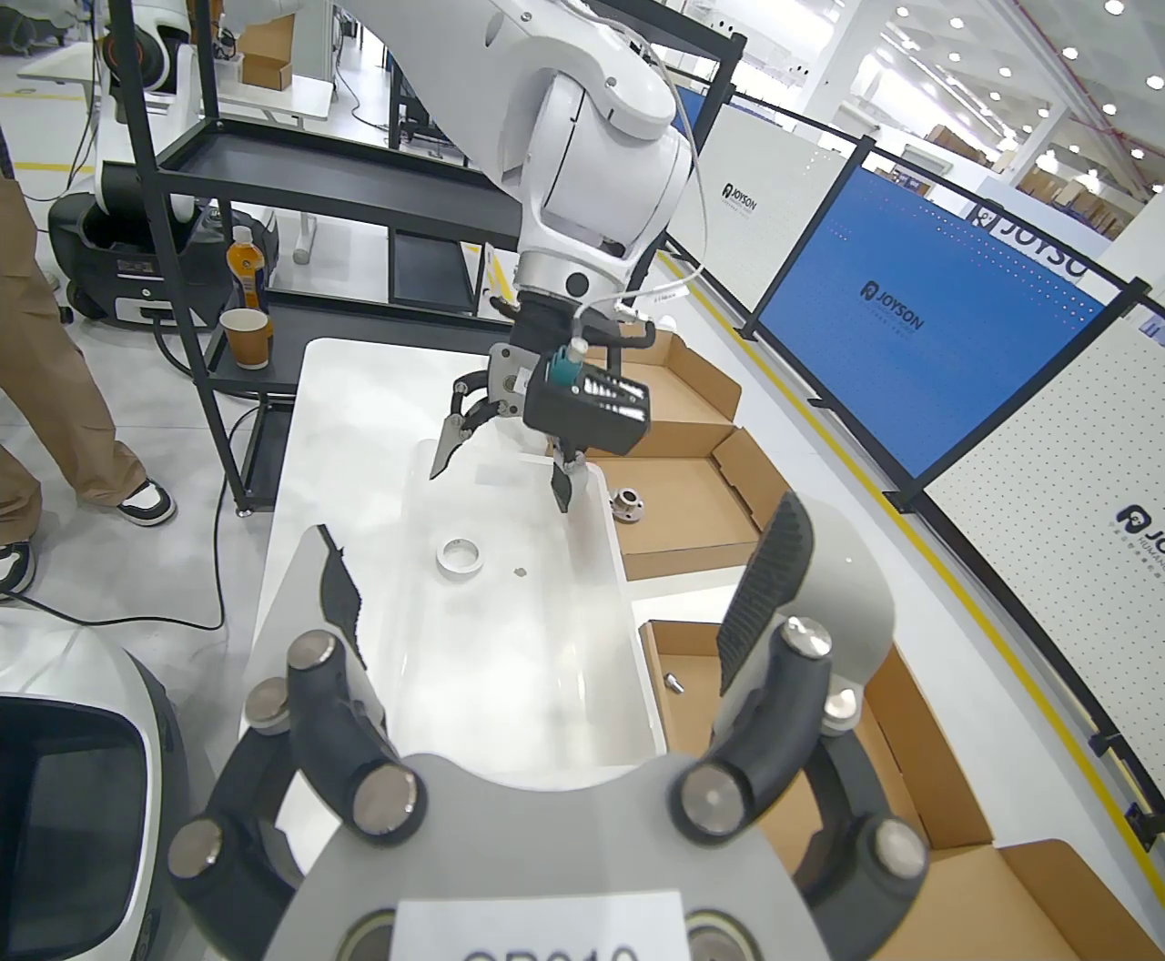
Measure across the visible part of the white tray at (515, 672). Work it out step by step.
Actual span ≈ 22.1 cm
Opposite edges: (393, 598), (638, 638)
Apparent span = √((638 - 393)² + (638 - 598)²) = 248 px
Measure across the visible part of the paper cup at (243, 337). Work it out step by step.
Actual span ≈ 10.8 cm
Opposite edges: (243, 308), (245, 368)
Apparent span = √((245 - 243)² + (368 - 308)²) = 60 px
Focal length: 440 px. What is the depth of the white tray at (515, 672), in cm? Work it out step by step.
Depth = focal length × actual span / apparent span = 440 × 22.1 / 248 = 39.2 cm
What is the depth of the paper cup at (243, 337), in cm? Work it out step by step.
Depth = focal length × actual span / apparent span = 440 × 10.8 / 60 = 79.2 cm
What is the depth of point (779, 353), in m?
2.452
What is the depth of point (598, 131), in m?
0.254
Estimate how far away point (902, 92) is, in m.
2.803
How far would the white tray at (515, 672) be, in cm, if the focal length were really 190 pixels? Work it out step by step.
Depth = focal length × actual span / apparent span = 190 × 22.1 / 248 = 16.9 cm
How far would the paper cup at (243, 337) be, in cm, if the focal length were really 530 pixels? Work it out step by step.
Depth = focal length × actual span / apparent span = 530 × 10.8 / 60 = 95.4 cm
